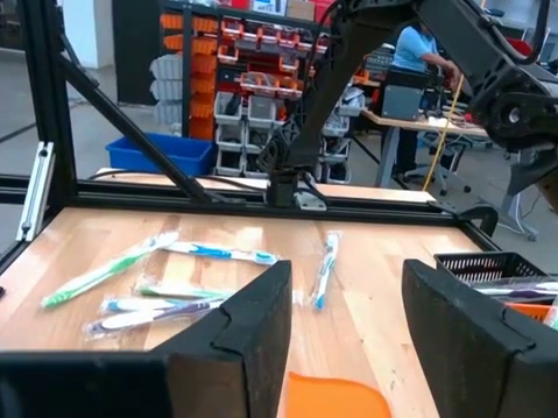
Query: With y pointing up, when moving the mouse from the toothbrush @ <91, 278> to the orange accent @ <326, 398>, is the vertical offset positive or negative?
Result: Negative
Query: To list the orange accent @ <326, 398> after the toothbrush @ <91, 278> when naming things across the image from one edge to the other, which edge, left or right, do you begin at?
Result: Left
Query: Camera's view: is rightward or leftward the way to push the toothbrush @ <91, 278> so it ends up touching the orange accent @ <326, 398>?
Result: Rightward
Query: If you pan a magnifier upward starting at the photo's bottom edge, which of the toothbrush @ <91, 278> or the orange accent @ <326, 398> does it pass over first?
Result: The orange accent
